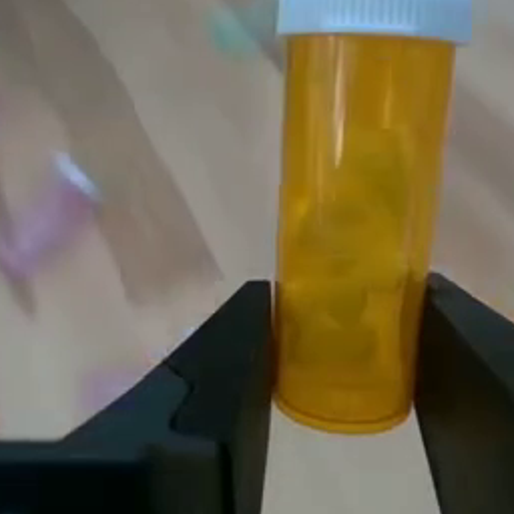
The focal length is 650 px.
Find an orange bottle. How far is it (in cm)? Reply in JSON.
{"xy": [364, 213], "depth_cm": 8.9}
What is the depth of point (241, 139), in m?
0.369
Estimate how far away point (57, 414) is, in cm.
28.7
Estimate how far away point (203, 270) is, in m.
0.320
